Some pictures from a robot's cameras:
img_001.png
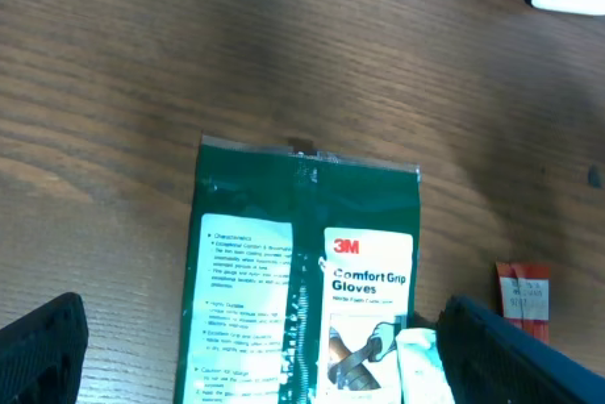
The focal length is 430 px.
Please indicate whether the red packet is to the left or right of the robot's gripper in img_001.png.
right
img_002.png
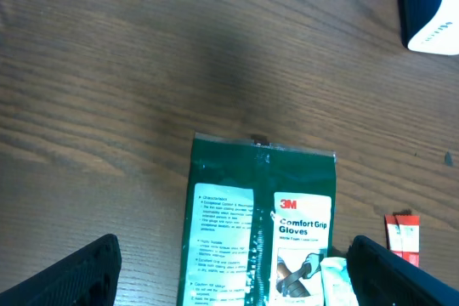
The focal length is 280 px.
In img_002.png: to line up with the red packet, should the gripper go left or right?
right
